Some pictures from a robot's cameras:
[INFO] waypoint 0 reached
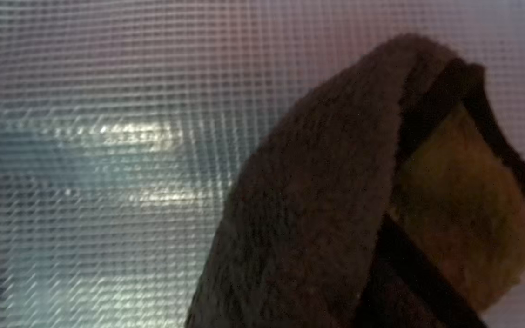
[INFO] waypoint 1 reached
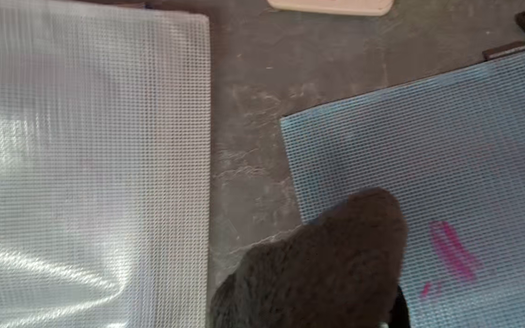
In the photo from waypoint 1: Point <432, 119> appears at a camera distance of 25.4 cm.
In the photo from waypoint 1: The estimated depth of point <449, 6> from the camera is 27.6 cm.
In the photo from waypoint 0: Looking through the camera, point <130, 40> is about 10.4 cm away.
